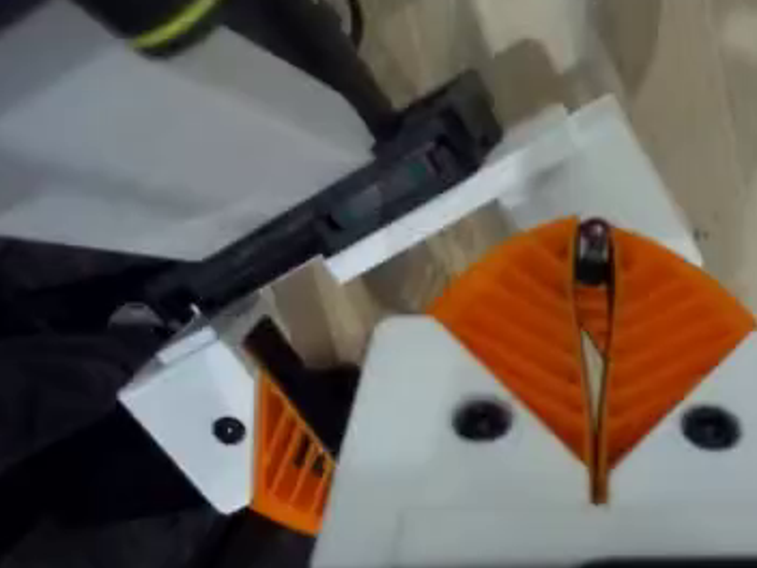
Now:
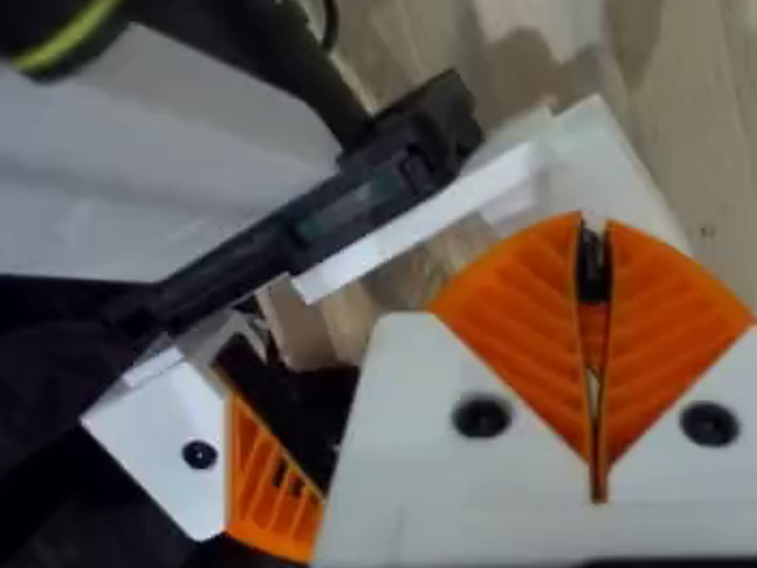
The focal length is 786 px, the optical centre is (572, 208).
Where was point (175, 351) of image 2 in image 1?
[209, 331]
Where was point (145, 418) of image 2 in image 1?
[179, 394]
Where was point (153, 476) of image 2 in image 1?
[184, 450]
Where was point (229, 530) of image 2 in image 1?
[252, 504]
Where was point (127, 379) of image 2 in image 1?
[162, 357]
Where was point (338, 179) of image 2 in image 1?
[372, 166]
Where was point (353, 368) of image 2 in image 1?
[355, 369]
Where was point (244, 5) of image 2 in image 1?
[286, 6]
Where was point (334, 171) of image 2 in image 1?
[369, 158]
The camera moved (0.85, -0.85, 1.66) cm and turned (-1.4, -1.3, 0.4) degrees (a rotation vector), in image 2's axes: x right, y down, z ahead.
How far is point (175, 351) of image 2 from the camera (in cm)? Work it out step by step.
Match in image 1: (209, 331)
Lens distortion: small
Without the rotation = (209, 331) rotated by (1.4, 1.3, -0.4) degrees = (232, 313)
Parallax in x = 232 - 175 = 57 px
Pixels from centre = 232 - 572 = -340 px
Depth = (focal length * move right - pixels from centre * move ahead) / parallax = (786 * 0.85 - (-340) * 1.66) / 57 = (668.1 - (-564.4)) / 57 = 1232.5 / 57 = 21.6 cm
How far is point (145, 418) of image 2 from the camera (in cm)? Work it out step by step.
Match in image 1: (179, 394)
Lens distortion: small
Without the rotation = (179, 394) rotated by (1.4, 1.3, -0.4) degrees = (204, 375)
Parallax in x = 204 - 145 = 59 px
Pixels from centre = 204 - 572 = -368 px
Depth = (focal length * move right - pixels from centre * move ahead) / parallax = (786 * 0.85 - (-368) * 1.66) / 59 = (668.1 - (-610.88)) / 59 = 1278.98 / 59 = 21.7 cm
